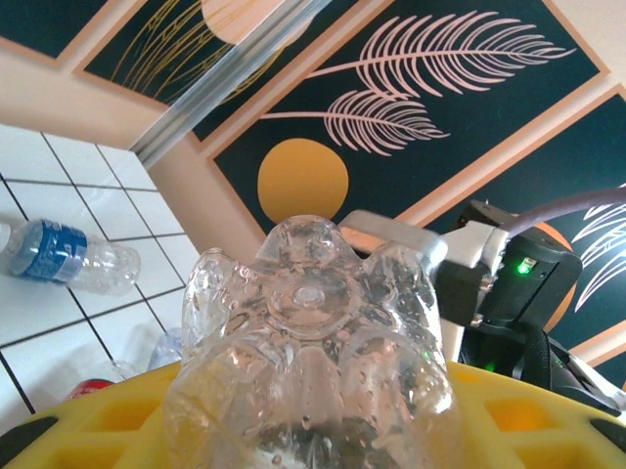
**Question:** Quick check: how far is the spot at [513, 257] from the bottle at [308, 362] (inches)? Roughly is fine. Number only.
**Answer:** 7

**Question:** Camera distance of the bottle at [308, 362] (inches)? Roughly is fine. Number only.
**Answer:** 3

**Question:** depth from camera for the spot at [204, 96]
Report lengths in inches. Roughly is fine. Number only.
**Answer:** 29

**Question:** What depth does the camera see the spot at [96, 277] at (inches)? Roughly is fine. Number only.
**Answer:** 18

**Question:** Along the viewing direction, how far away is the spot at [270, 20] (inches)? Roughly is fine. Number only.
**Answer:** 27

